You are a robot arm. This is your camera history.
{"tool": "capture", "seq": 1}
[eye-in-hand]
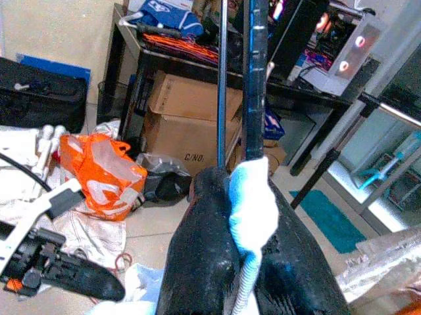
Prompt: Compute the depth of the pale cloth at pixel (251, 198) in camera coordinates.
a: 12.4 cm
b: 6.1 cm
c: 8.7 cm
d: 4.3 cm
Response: b

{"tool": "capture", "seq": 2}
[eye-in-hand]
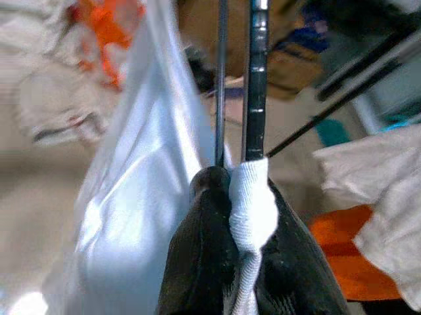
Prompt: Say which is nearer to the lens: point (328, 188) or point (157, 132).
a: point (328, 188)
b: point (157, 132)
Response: b

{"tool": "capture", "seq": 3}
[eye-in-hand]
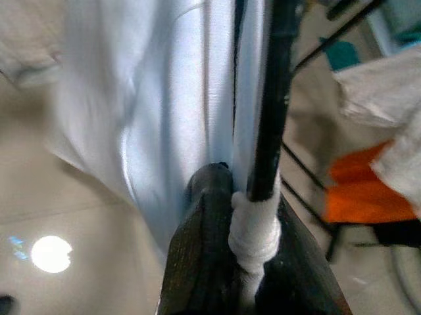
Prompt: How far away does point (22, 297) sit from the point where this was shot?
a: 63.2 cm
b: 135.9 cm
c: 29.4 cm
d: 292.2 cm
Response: a

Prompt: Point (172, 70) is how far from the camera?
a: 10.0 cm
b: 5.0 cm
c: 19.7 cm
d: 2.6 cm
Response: a

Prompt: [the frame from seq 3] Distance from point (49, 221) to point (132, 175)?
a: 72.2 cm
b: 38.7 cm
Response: a

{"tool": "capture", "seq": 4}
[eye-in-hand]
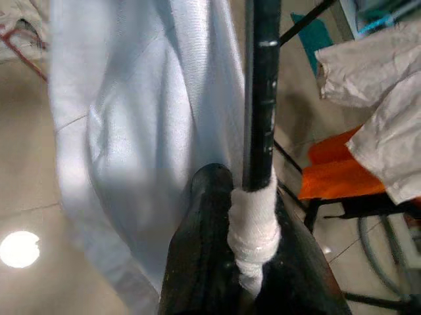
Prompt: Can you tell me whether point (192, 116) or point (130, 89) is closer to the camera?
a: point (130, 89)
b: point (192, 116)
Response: b

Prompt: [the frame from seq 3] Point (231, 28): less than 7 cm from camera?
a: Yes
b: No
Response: b

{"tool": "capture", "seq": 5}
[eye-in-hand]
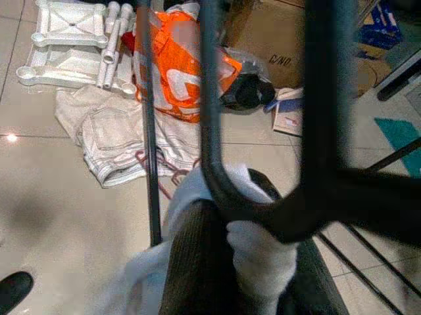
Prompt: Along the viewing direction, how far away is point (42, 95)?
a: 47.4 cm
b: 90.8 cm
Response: b

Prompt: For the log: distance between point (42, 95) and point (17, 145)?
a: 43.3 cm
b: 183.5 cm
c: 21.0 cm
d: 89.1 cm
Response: c

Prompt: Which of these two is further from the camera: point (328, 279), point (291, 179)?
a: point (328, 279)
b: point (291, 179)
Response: b

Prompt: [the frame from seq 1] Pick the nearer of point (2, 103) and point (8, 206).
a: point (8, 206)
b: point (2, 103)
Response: a

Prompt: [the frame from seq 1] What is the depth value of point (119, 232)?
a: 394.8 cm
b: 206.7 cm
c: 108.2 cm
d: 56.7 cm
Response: c

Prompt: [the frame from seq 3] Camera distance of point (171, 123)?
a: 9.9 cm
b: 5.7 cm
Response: a

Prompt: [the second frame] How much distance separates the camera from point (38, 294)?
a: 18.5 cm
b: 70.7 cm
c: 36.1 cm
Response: b

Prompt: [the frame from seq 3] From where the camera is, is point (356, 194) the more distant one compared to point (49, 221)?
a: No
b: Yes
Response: b

